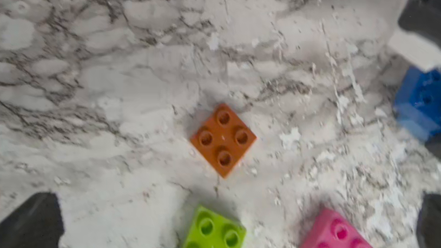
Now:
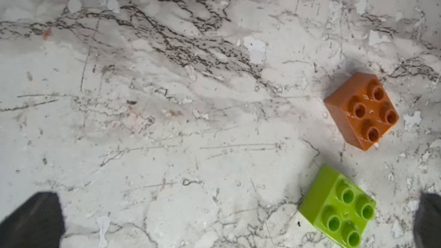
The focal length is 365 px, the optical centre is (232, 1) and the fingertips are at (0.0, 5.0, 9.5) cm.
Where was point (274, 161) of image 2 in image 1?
[143, 211]
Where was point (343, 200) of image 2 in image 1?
[203, 233]
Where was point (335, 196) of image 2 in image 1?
[197, 231]
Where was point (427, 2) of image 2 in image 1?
[283, 22]
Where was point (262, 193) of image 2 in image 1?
[135, 246]
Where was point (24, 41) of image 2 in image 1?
out of view
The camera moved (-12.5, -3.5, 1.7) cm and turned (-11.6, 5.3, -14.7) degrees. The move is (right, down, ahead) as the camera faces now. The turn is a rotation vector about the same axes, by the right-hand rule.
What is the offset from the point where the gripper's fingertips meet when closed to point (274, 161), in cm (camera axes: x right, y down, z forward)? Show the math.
Same point in image 1: (143, 211)
Lens distortion: small
Without the rotation = (143, 211) rotated by (11.6, -5.3, 14.7) degrees = (76, 96)
Shift in x = 76 - 274 = -198 px
Pixels from centre = 76 - 232 = -156 px
Depth = (focal length * move right - pixels from centre * move ahead) / shift = (365 * (-12.5) - (-156) * 1.7) / (-198) = (-4562.5 - (-265.2)) / (-198) = -4297.3 / (-198) = 21.7 cm
Right of the camera: about 2.5 cm
Down from the camera: about 8.9 cm
Offset = (right, down, depth) - fingertips = (2.5, 8.9, 21.7) - (0.0, 5.0, 9.5) = (2.5, 3.9, 12.2) cm
Would closing now pinch that exact spot? no
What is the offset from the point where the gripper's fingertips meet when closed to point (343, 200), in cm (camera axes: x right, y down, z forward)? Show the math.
Same point in image 1: (203, 233)
Lens distortion: small
Without the rotation = (203, 233) rotated by (11.6, -5.3, 14.7) degrees = (129, 126)
Shift in x = 129 - 343 = -214 px
Pixels from centre = 129 - 232 = -103 px
Depth = (focal length * move right - pixels from centre * move ahead) / shift = (365 * (-12.5) - (-103) * 1.7) / (-214) = (-4562.5 - (-175.1)) / (-214) = -4387.4 / (-214) = 20.5 cm
Right of the camera: about 6.3 cm
Down from the camera: about 10.4 cm
Offset = (right, down, depth) - fingertips = (6.3, 10.4, 20.5) - (0.0, 5.0, 9.5) = (6.3, 5.4, 11.0) cm
Would closing now pinch that exact spot? no
